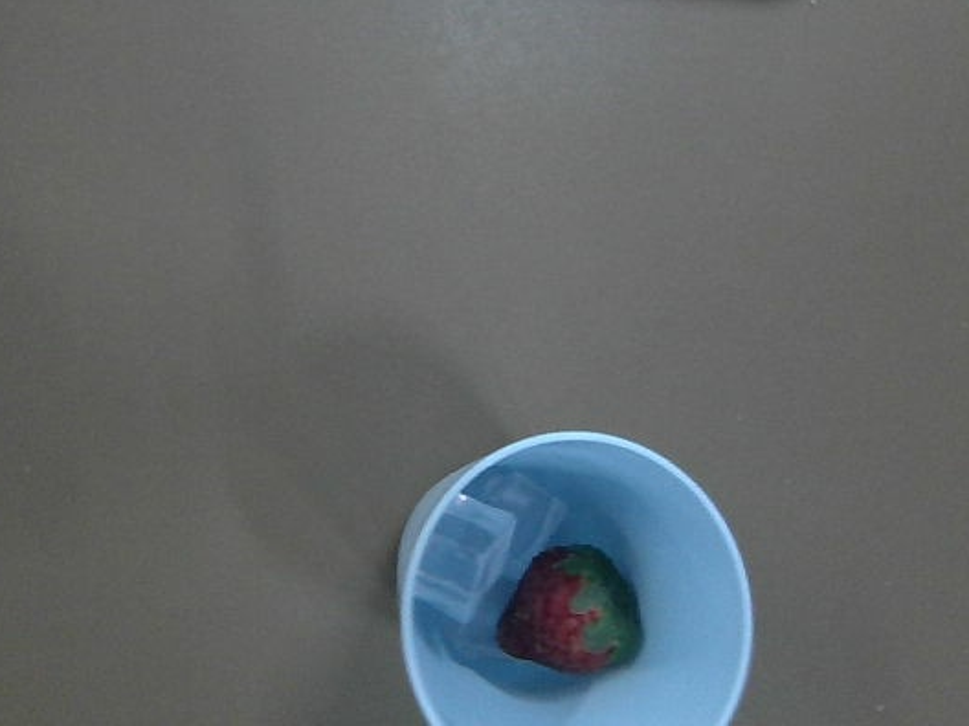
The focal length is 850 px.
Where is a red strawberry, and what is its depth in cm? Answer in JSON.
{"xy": [571, 609], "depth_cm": 22.4}
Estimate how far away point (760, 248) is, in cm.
29.6
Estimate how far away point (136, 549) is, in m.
0.238
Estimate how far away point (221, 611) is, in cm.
24.0
